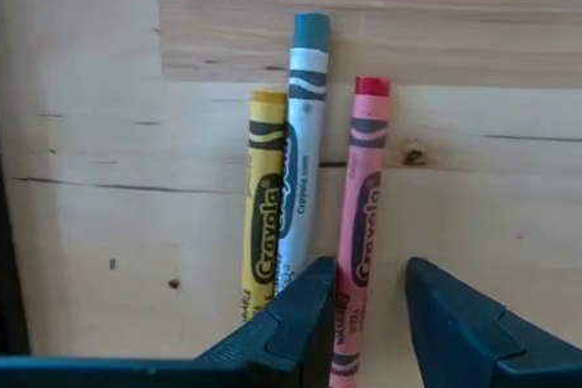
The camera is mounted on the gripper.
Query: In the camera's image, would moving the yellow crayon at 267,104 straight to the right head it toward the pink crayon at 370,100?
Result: yes
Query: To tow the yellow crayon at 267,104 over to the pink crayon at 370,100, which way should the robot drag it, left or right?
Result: right
